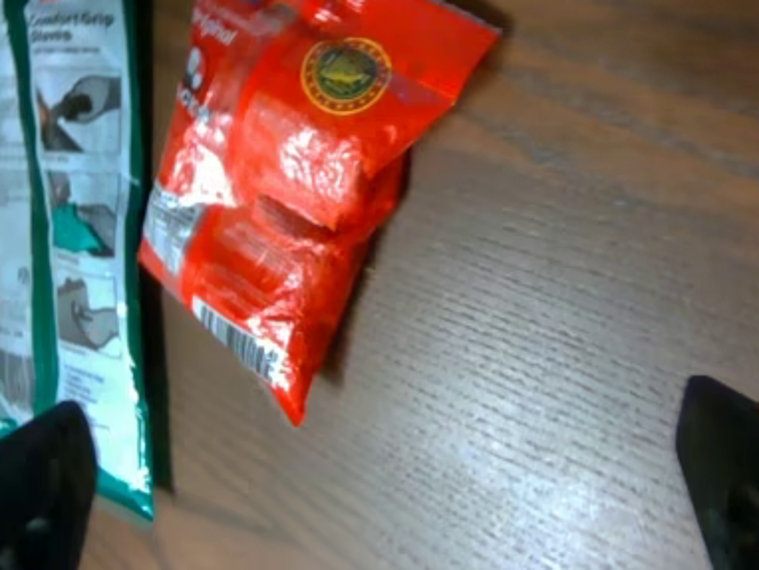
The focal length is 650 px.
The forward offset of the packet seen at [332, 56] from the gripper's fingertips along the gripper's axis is 13.9 centimetres.
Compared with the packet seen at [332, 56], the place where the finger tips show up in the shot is lower.
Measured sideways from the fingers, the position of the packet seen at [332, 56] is 1.3 centimetres to the left.
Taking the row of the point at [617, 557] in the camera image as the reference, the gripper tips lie above it.
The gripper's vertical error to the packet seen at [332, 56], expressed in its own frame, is 2.9 centimetres up.
